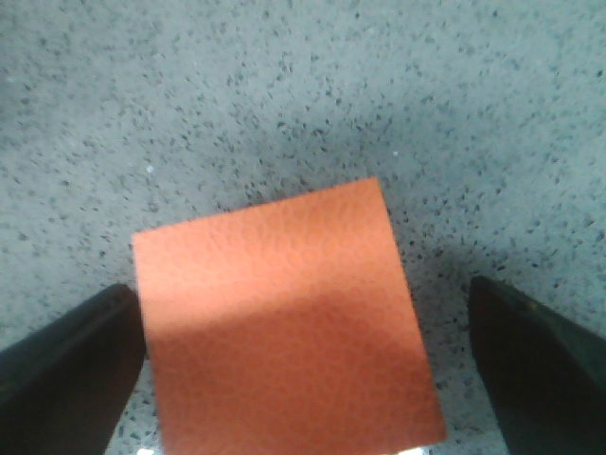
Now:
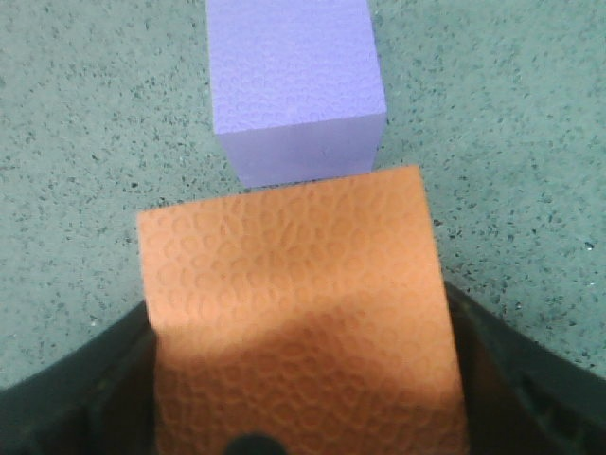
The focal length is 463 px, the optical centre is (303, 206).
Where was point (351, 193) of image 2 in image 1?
moved
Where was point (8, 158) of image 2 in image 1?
out of view
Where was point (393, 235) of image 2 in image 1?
moved
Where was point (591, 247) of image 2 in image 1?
hidden
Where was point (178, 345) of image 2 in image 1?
moved
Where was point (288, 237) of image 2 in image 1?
moved
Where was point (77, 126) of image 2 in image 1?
out of view
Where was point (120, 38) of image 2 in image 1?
out of view
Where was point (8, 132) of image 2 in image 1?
out of view
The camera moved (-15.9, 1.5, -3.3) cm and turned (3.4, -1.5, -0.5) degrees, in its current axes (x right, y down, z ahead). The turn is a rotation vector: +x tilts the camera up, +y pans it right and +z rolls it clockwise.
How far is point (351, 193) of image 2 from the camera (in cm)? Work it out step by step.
Match in image 1: it moved, so can't triangulate
Depth: about 9.5 cm
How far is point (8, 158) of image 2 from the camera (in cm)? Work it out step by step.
Match in image 1: out of view, so can't triangulate
Depth: about 23.0 cm
